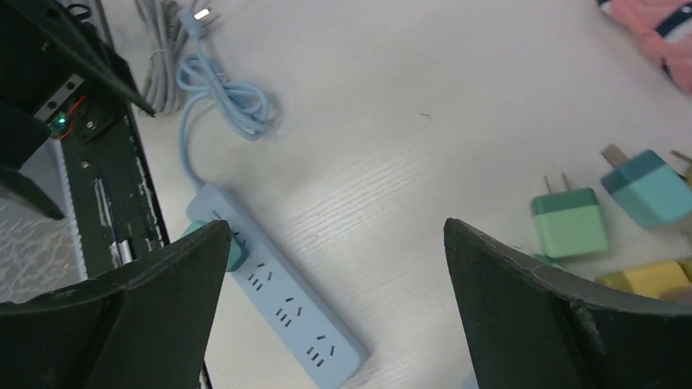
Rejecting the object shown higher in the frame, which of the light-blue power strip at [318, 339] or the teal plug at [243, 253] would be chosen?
the light-blue power strip
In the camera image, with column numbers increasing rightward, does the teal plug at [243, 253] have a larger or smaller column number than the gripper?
smaller
